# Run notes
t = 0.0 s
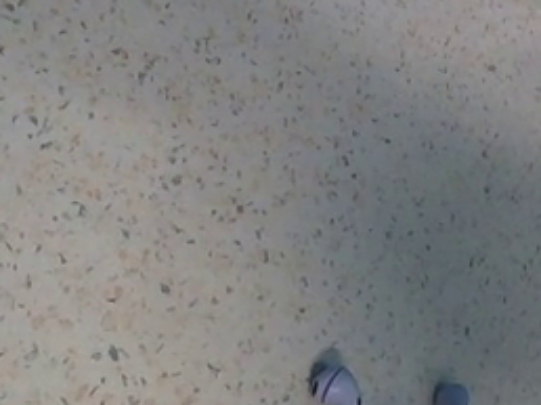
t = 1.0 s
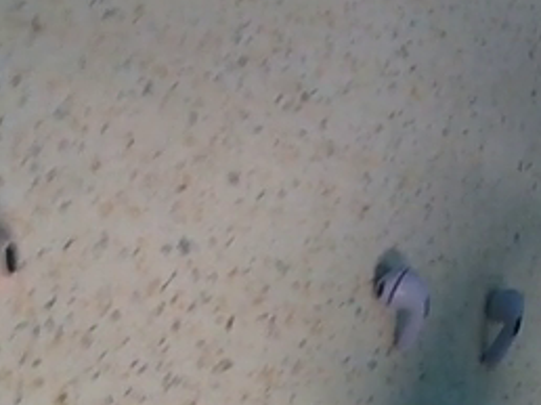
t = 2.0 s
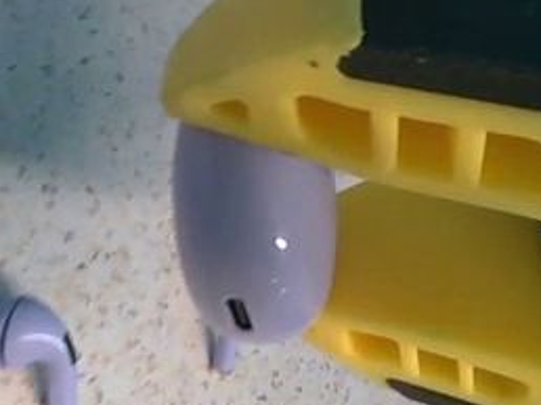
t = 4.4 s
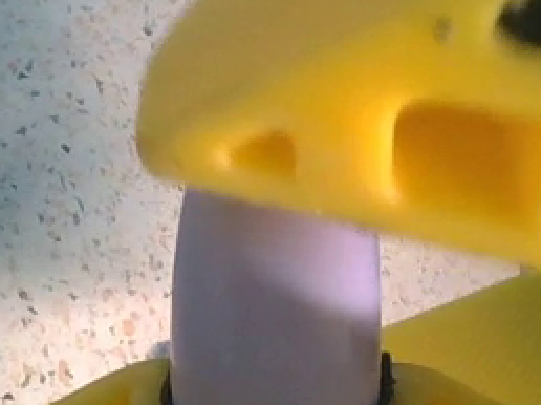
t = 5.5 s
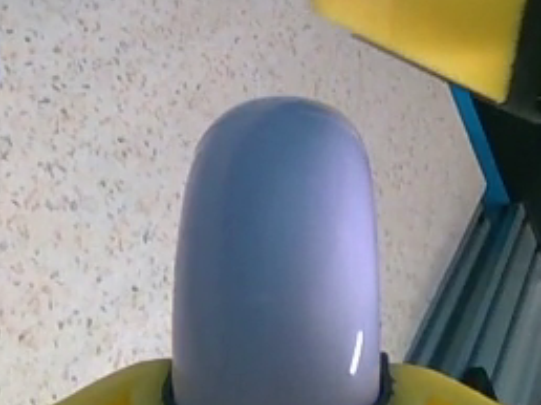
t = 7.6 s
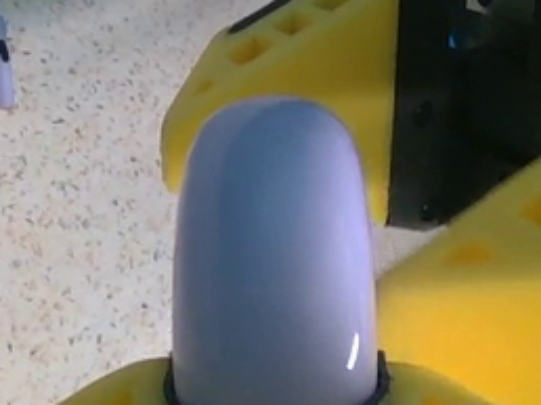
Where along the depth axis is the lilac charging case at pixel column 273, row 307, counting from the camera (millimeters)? ~76mm.
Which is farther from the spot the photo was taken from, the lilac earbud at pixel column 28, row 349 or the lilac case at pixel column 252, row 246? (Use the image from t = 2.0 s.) The lilac earbud.
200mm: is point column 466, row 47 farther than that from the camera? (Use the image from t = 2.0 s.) No.
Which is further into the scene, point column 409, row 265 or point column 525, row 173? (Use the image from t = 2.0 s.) Point column 409, row 265.
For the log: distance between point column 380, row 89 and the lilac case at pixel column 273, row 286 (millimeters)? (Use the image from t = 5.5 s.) ~459mm.
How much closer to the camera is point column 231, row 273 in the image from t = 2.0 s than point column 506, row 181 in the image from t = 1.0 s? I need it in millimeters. 236mm.
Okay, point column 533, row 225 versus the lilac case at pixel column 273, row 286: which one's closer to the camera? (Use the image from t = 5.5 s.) The lilac case at pixel column 273, row 286.
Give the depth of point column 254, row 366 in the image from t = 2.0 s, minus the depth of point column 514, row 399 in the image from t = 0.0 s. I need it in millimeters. -152mm.
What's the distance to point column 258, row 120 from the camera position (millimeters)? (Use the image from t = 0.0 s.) ~297mm.
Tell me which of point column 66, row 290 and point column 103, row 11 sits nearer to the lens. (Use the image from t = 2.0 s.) Point column 66, row 290.
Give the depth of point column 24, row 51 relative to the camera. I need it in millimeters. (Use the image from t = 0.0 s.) ~234mm.
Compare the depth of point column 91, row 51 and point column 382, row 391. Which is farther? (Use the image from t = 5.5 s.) Point column 91, row 51.
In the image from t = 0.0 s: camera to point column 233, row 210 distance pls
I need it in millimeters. ~288mm.
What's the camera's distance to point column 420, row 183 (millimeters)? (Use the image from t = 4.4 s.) ~58mm.
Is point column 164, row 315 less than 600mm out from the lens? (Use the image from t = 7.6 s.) Yes.
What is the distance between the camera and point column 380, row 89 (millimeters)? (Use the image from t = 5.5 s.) ~522mm.
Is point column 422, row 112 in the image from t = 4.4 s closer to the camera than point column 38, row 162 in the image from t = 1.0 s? Yes.
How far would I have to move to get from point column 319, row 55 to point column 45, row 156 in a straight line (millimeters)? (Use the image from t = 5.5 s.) ~221mm.
